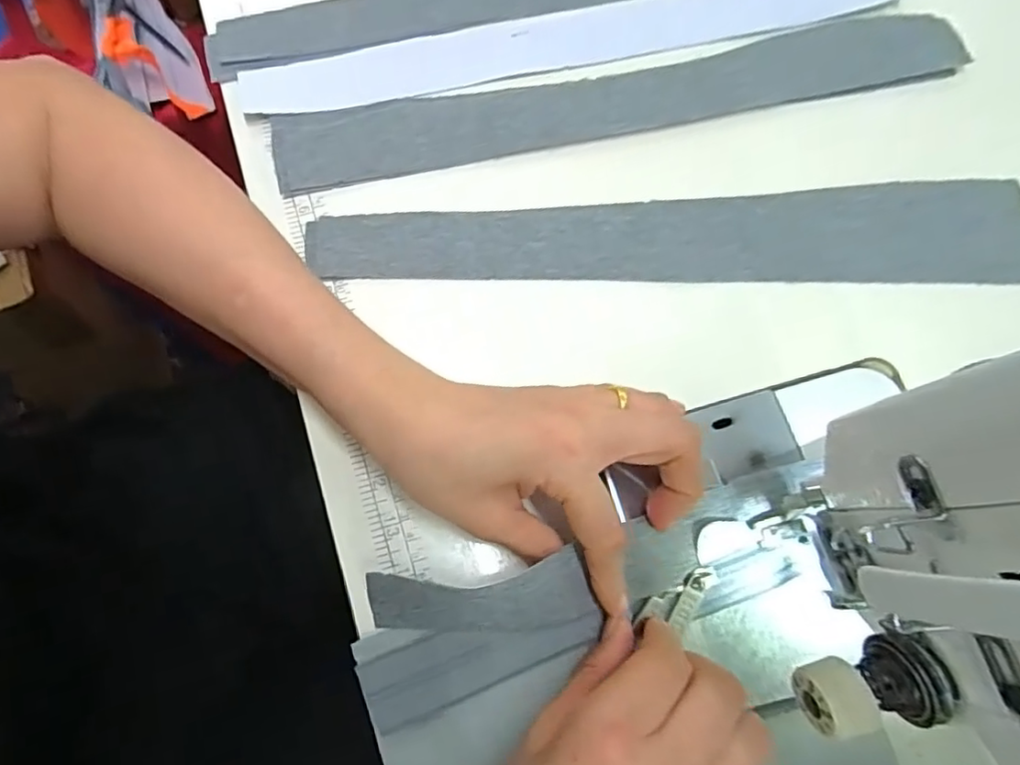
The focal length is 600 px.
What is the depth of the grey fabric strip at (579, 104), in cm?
34.5
